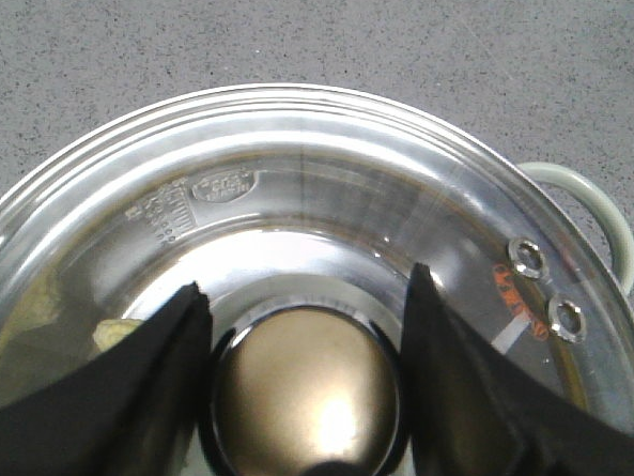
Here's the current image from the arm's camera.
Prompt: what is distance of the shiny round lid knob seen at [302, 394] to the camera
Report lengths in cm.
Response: 10.2 cm

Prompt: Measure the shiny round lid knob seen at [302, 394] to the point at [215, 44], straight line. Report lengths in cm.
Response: 34.0 cm

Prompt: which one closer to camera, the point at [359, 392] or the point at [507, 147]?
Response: The point at [359, 392]

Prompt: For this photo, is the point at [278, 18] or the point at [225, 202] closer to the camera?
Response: The point at [225, 202]

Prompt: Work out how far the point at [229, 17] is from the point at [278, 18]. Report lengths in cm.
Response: 3.8 cm

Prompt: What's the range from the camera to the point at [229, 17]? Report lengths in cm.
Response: 39.5 cm

